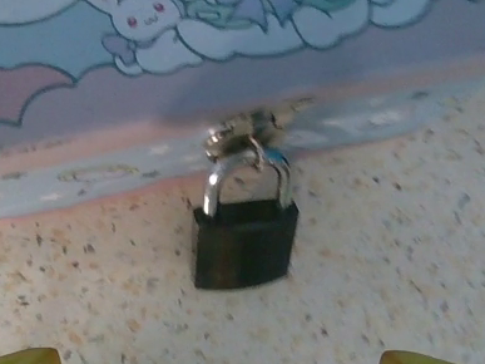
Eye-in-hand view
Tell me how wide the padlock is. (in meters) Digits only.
0.031

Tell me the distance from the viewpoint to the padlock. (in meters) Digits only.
0.145

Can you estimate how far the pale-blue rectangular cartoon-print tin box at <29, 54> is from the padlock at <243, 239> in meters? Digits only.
0.078

